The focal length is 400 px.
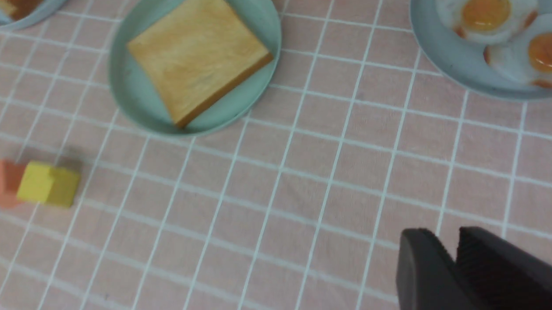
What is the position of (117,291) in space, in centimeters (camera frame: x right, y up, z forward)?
(-14.7, -12.8, 37.4)

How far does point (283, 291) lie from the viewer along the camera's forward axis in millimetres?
340

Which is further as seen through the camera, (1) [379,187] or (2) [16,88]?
(2) [16,88]

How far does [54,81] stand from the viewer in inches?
18.26

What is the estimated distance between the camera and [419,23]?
1.237ft

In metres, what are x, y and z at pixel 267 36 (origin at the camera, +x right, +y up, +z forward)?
(-0.009, 0.121, 0.410)

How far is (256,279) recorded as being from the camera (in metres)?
0.348

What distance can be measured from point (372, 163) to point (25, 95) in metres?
0.398

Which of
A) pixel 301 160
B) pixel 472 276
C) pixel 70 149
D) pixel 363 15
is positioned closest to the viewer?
pixel 472 276

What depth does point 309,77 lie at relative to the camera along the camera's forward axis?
1.293 ft

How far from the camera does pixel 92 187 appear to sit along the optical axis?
0.412m

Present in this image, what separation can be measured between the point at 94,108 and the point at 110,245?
0.153m

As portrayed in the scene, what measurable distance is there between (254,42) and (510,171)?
0.258 metres

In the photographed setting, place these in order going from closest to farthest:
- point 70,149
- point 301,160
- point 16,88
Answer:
point 301,160, point 70,149, point 16,88

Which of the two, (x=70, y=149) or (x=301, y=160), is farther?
(x=70, y=149)

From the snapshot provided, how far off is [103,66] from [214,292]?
28.0 centimetres

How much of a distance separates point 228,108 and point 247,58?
0.174ft

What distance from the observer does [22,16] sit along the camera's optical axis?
1.624 feet

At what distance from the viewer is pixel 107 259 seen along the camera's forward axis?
385mm

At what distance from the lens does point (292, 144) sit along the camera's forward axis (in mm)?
377

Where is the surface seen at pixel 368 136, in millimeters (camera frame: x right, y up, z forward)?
(85, 17, 363)

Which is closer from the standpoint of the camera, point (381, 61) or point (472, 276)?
point (472, 276)

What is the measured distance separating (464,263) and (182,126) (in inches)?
13.19
